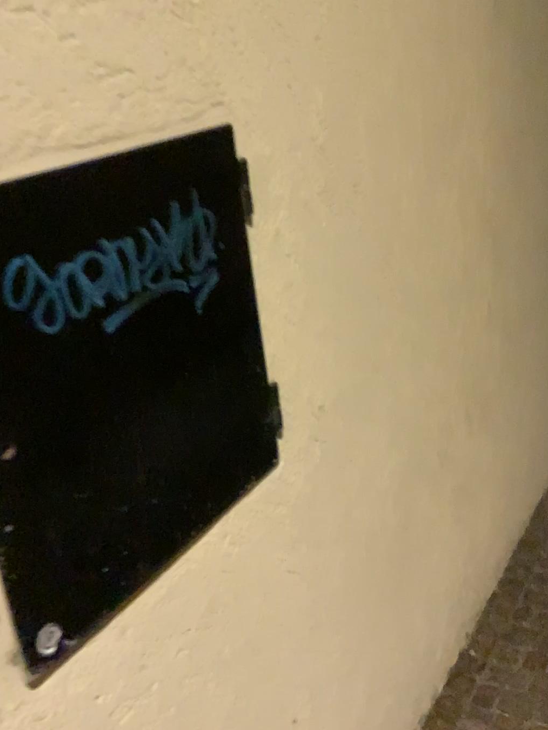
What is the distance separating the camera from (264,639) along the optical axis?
135 cm

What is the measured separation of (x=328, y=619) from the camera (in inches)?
59.9

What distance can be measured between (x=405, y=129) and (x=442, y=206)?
245mm

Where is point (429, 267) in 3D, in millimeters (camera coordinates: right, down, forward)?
(328, -206, 1806)

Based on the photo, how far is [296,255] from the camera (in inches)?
52.7

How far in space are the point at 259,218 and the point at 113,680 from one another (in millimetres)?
636

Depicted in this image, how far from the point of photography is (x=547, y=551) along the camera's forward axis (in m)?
2.42

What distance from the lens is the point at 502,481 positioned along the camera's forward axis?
2.36 m

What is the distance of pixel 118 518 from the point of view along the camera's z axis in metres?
1.02

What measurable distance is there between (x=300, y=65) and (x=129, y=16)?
400 millimetres

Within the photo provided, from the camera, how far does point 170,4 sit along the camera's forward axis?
40.3 inches

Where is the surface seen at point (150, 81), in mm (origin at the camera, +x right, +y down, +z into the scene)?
(-147, -337, 1007)

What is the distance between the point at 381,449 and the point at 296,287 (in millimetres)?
430

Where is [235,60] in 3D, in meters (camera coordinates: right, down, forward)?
(-0.05, -0.41, 1.15)

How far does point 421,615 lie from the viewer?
1.90 meters

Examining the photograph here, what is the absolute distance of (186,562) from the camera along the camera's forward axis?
116 centimetres
